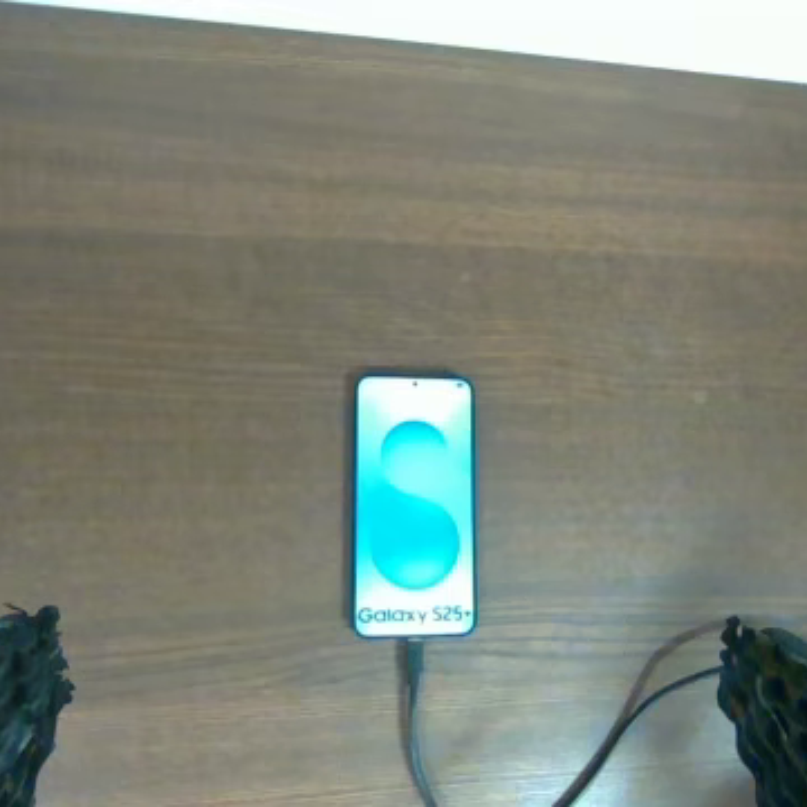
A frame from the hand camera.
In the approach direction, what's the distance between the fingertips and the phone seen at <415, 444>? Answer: 32.4 cm
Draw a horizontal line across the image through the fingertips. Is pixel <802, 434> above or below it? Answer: above
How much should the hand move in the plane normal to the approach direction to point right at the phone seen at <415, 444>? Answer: 0.4 cm right and 14.9 cm down
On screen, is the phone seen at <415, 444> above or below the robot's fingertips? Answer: above
